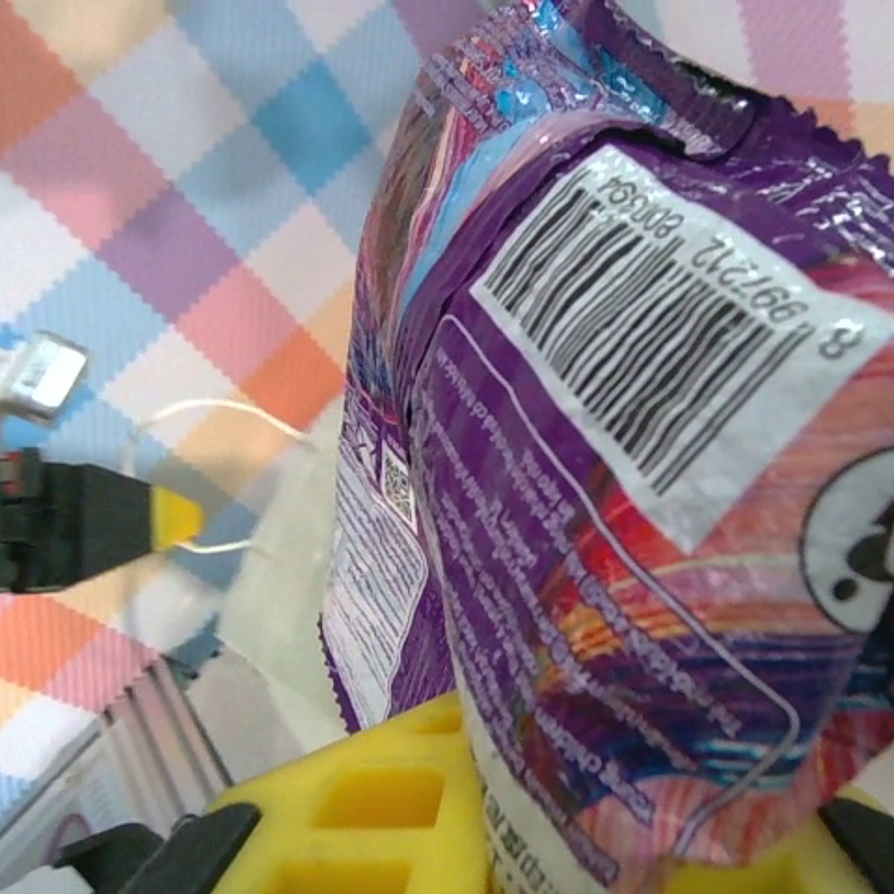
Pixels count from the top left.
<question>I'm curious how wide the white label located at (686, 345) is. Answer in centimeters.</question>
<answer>around 1.9 cm</answer>
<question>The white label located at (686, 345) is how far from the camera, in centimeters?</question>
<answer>around 5.2 cm</answer>
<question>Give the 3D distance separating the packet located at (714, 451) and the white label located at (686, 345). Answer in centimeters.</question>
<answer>around 0.8 cm</answer>
